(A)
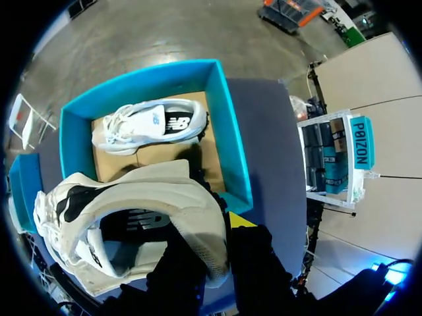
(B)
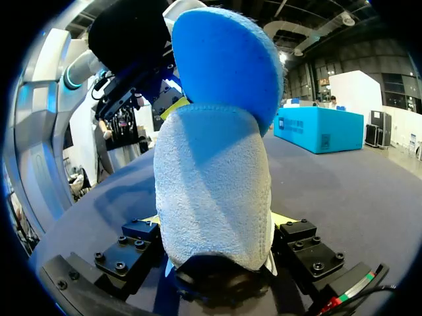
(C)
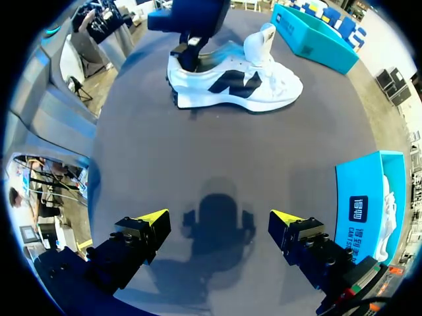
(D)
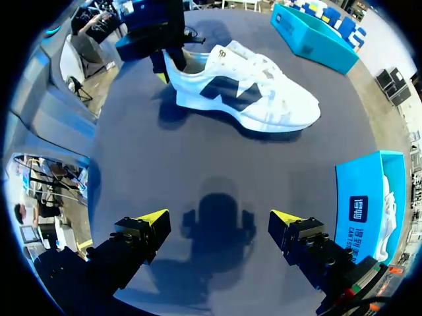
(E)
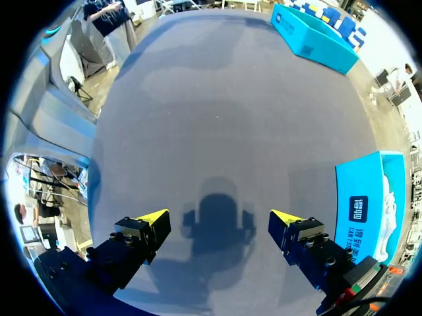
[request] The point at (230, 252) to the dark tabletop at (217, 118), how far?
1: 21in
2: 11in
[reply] 2
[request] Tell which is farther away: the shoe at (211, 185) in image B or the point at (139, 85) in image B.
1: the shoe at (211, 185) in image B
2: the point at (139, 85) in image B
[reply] 2
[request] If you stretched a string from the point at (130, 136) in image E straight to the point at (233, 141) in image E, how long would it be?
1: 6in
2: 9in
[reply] 2
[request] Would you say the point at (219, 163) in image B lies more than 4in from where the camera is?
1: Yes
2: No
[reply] 2
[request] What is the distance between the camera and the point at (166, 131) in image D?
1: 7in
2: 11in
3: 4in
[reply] 2
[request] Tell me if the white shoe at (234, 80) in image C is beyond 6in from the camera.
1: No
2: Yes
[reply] 2
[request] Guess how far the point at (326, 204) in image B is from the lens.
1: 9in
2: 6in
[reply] 2
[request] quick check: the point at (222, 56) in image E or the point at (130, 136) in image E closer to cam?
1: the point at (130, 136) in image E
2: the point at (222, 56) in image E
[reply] 1
